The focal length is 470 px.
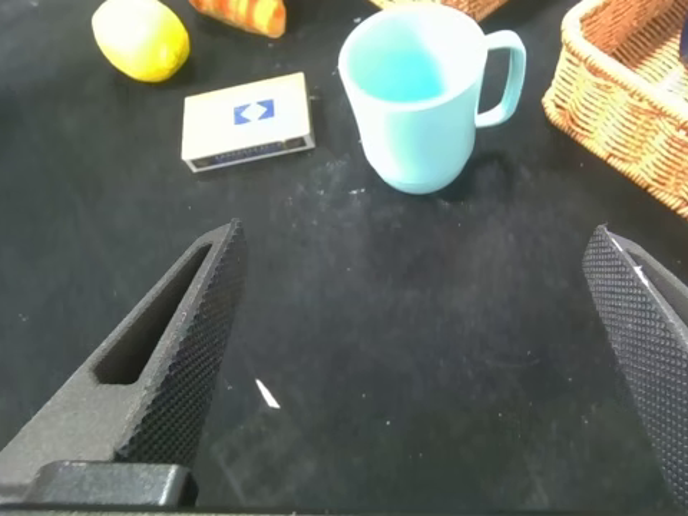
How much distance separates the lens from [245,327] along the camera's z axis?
0.306m

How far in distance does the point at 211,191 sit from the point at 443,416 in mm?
231

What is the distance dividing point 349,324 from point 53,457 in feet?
0.749

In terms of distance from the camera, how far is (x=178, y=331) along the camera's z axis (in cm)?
9.0

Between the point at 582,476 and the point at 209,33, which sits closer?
the point at 582,476

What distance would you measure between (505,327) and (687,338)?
198mm

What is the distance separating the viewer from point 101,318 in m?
0.327

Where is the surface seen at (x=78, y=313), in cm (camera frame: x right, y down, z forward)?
(-18.2, 3.8, 33.3)

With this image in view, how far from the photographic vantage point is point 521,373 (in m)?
0.259

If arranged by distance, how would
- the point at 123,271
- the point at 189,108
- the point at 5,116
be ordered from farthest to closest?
the point at 5,116, the point at 189,108, the point at 123,271

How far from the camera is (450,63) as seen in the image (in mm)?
282

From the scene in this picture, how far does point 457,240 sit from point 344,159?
10.6 cm

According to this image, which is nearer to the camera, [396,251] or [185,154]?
[396,251]

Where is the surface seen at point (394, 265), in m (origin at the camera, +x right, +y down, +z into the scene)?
(0.034, 0.005, 0.304)

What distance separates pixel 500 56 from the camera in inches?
14.35

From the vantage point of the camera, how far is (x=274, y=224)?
0.336m

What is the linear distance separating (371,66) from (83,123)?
0.273 metres

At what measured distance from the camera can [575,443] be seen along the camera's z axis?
238 millimetres

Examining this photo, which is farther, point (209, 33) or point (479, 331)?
point (209, 33)

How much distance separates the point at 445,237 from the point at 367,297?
6.5 cm

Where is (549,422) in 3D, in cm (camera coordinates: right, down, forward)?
(11.3, 9.0, 24.5)

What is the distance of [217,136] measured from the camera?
0.359 metres

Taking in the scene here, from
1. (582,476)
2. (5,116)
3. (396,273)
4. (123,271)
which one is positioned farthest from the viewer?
(5,116)
